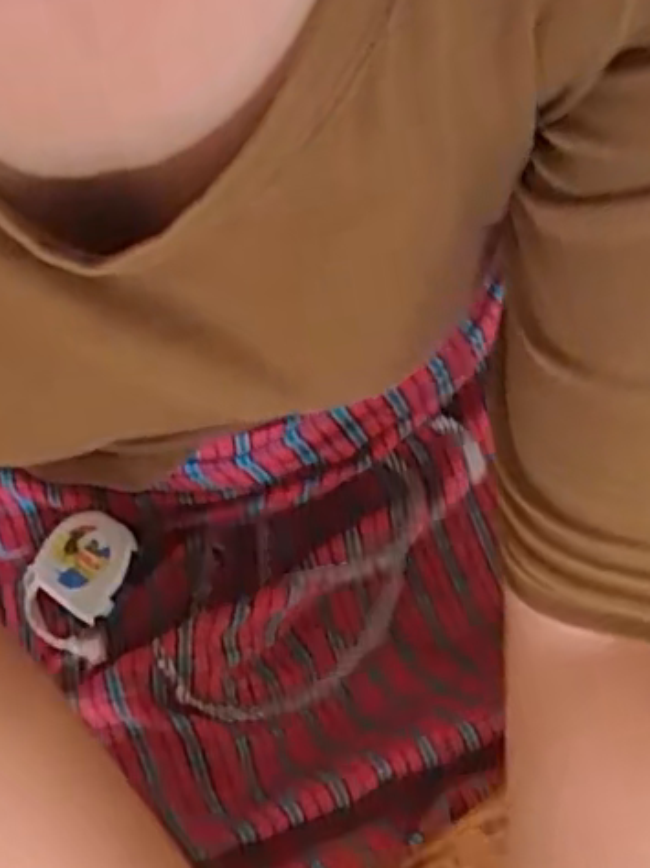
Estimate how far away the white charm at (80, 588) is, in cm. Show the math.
Edge pixels: (95, 510), (55, 650)
Physical size ≈ 7.5 cm
Apparent size = √((95 - 55)² + (650 - 510)²) = 146 px
Focal length ≈ 1030 px
Distance = focal length · physical size / apparent size = 1030 · 7.5 / 146 = 52.9 cm
